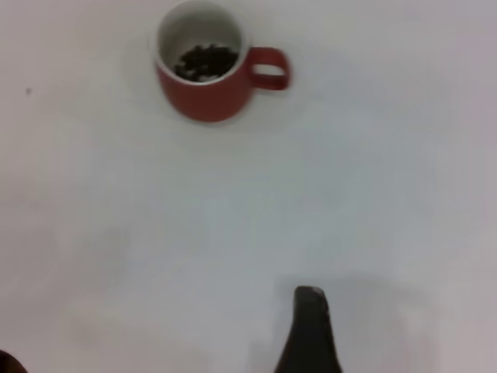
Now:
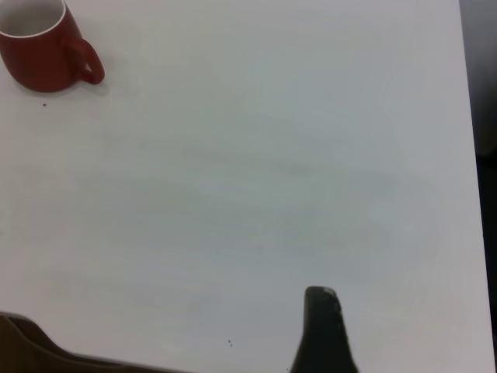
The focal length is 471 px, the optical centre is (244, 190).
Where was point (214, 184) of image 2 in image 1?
[217, 212]
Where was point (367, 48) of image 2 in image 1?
[435, 27]
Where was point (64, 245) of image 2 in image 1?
[46, 275]
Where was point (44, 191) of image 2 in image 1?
[26, 206]
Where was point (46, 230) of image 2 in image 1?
[28, 255]
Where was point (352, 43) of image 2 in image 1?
[416, 17]
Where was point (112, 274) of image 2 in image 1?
[97, 314]
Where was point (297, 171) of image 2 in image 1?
[316, 203]
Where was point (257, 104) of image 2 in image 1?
[279, 105]
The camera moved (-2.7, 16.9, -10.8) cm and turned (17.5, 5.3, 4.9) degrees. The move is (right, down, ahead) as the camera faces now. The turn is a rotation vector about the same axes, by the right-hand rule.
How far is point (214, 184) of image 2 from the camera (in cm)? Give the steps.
Match in image 1: (217, 212)
Lens distortion: small
Corrected for the turn = (217, 212) rotated by (-17.5, -5.3, -4.9) degrees = (178, 368)
Disparity in y = 368 - 184 = 184 px
Pixels from centre = 368 - 190 = 178 px
Depth = (focal length × move down - pixels from centre × move ahead) / disparity = (471 × 16.9 - 178 × (-10.8)) / 184 = (7959.9 - (-1922.4)) / 184 = 9882.3 / 184 = 53.7 cm
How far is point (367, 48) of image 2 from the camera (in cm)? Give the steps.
Match in image 1: (435, 27)
Lens distortion: small
Corrected for the turn = (435, 27) rotated by (-17.5, -5.3, -4.9) degrees = (369, 167)
Disparity in y = 167 - 48 = 119 px
Pixels from centre = 167 - 190 = -23 px
Depth = (focal length × move down - pixels from centre × move ahead) / disparity = (471 × 16.9 - (-23) × (-10.8)) / 119 = (7959.9 - 248.4) / 119 = 7711.5 / 119 = 64.8 cm
